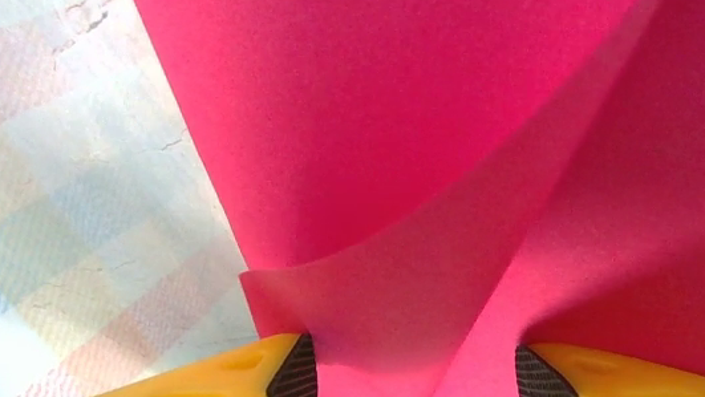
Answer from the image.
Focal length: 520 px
<question>wrist cam: the paper at (478,77) above or below the jaws' center line, how far
[centimeters] Leave out the unit. Positive means down.</question>
<answer>-5.3</answer>
<question>What side-to-side motion aligns the claw with the paper at (478,77)? [centimeters] Leave out the unit. Count right as positive.</question>
<answer>0.7</answer>
